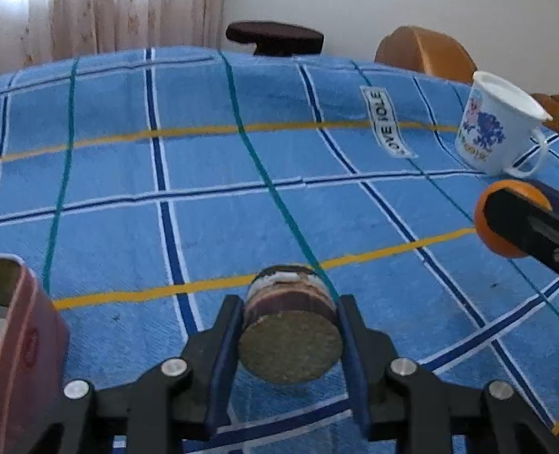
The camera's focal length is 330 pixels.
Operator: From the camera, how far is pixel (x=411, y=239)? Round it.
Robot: ~22 centimetres
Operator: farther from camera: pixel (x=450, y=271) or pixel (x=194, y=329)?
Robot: pixel (x=450, y=271)
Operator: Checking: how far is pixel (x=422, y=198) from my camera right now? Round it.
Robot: ~26 centimetres
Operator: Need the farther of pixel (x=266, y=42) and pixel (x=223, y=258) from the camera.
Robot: pixel (x=266, y=42)
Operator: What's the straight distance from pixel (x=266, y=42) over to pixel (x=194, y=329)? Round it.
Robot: ~191 centimetres
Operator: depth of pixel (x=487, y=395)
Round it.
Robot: ~6 centimetres
